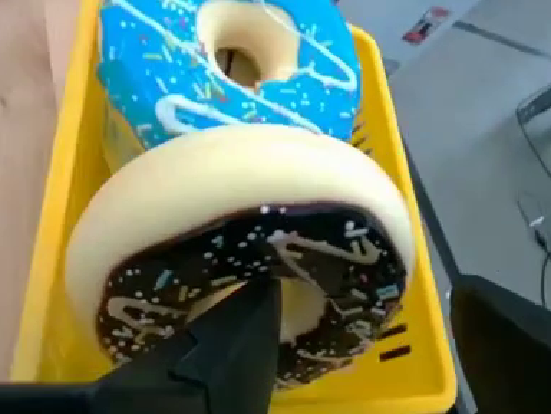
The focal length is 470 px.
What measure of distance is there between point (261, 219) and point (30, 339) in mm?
56

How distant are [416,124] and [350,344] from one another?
182.8 cm

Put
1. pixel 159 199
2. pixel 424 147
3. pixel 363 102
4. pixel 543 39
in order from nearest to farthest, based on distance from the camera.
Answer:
pixel 159 199 → pixel 363 102 → pixel 424 147 → pixel 543 39

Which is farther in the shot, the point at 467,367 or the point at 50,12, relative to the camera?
the point at 50,12

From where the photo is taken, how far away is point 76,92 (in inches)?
4.85

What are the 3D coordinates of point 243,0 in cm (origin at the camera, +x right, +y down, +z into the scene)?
(-0.9, -5.9, 13.3)

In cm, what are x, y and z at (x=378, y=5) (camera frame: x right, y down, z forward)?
(34.0, -66.2, 148.9)

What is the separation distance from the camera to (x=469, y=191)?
1.772 meters

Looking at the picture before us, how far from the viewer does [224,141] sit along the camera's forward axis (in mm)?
88

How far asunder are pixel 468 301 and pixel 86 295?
0.247ft

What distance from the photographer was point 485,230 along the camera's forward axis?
170.0 centimetres

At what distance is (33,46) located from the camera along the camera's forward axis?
18.7cm

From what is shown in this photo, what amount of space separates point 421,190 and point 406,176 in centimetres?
152.9

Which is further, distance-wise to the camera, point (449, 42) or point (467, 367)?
point (449, 42)

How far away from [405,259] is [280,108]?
58 millimetres

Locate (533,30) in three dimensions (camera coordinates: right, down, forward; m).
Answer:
(1.721, -1.176, 2.916)

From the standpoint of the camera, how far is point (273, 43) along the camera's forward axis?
5.40 inches

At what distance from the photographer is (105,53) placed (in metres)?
0.118

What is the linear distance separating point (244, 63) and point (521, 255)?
189.5 cm

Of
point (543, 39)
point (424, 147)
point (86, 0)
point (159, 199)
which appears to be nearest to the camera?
point (159, 199)

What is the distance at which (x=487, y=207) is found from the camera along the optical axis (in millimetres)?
1778

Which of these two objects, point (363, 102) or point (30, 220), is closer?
point (30, 220)

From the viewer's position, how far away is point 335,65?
143 millimetres
